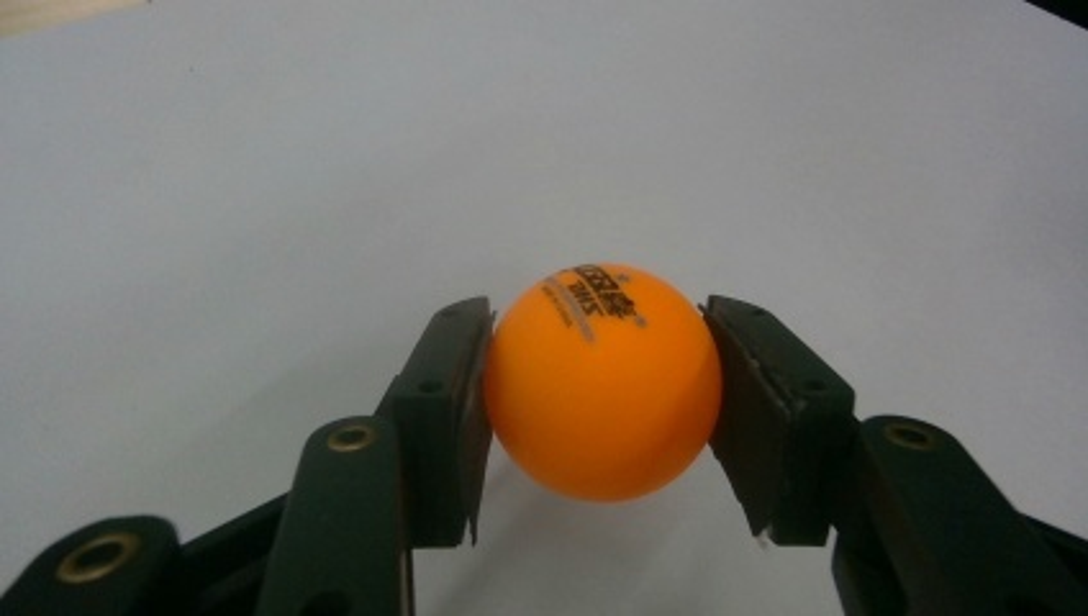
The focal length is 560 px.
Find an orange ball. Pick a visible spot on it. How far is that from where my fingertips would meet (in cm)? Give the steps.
Where the fingertips would meet: pixel (591, 345), depth ≈ 11.4 cm
Orange ball: pixel (601, 370), depth ≈ 6.8 cm
Forward = object depth - fingertip depth = 6.8 - 11.4 = -4.6 cm
Right of the fingertips ≈ -0.3 cm
Down from the fingertips ≈ 0.0 cm
Straight-line distance = √(forward² + right² + down²) = √((-4.6)² + (-0.3)² + 0.0²) = 4.6 cm
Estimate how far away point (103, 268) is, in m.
0.152
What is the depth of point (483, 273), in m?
0.169
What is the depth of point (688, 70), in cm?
24.5
